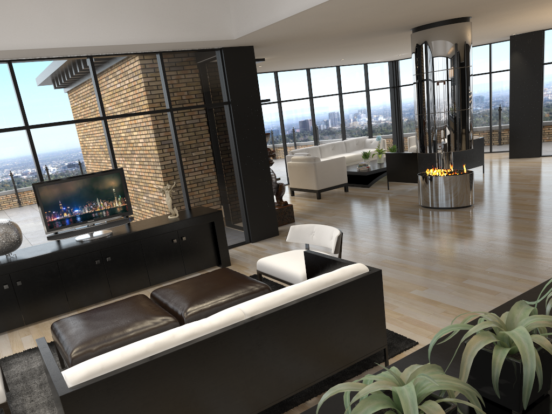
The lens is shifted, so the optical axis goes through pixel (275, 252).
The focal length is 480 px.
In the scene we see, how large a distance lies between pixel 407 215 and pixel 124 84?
451 cm

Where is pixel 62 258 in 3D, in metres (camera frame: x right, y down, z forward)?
(-2.26, 0.06, 5.05)

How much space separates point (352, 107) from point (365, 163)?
3305mm

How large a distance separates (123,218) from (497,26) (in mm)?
7351

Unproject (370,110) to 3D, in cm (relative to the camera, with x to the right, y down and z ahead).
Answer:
(263, -395, 1325)

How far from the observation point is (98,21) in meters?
4.98

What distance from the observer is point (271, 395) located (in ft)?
9.25

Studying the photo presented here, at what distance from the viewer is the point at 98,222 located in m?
5.53

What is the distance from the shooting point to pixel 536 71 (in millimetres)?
10545

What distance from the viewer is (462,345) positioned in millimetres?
1485

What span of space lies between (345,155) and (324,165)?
261cm

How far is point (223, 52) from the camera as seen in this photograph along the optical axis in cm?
637

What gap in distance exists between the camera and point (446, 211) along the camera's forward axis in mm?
7425

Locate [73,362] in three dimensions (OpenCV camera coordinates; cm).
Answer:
(-139, 75, 326)

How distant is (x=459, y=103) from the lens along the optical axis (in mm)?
6983

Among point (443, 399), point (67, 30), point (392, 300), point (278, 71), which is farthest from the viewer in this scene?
point (278, 71)

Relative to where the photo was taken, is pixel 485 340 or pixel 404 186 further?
pixel 404 186

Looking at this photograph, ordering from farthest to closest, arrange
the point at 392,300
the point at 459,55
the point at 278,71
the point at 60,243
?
the point at 278,71
the point at 459,55
the point at 60,243
the point at 392,300

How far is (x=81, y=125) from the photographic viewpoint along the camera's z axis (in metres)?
5.65

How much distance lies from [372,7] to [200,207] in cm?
314

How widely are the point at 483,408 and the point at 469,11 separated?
6.43 metres

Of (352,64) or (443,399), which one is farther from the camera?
(352,64)

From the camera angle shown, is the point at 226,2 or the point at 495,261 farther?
the point at 226,2
